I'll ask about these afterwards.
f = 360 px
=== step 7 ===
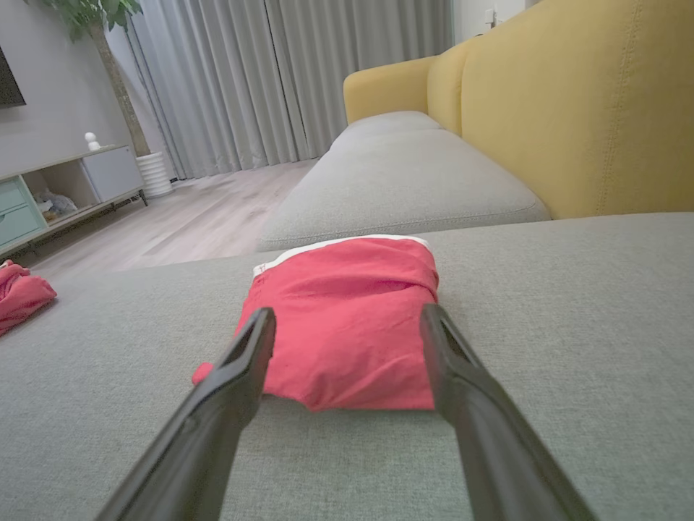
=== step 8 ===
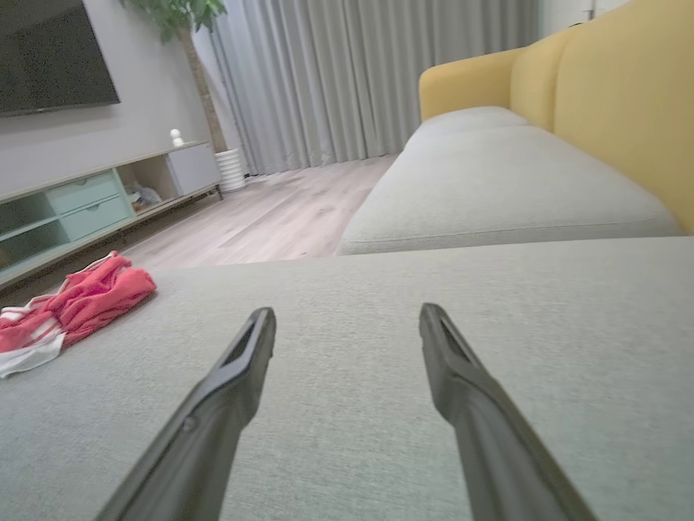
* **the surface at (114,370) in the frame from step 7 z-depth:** 288 millimeters
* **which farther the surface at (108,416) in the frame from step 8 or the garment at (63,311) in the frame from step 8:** the garment at (63,311) in the frame from step 8
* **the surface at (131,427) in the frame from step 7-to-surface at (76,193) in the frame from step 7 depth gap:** 2246 millimeters
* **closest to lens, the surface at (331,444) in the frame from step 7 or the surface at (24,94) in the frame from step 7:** the surface at (331,444) in the frame from step 7
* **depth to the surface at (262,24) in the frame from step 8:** 3533 millimeters
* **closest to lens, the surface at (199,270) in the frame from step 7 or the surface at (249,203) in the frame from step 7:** the surface at (199,270) in the frame from step 7
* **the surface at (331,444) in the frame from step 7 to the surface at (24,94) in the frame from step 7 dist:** 3323 millimeters
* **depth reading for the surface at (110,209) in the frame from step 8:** 2150 millimeters
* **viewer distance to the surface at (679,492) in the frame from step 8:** 147 millimeters
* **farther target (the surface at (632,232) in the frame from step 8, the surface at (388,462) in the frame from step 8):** the surface at (632,232) in the frame from step 8
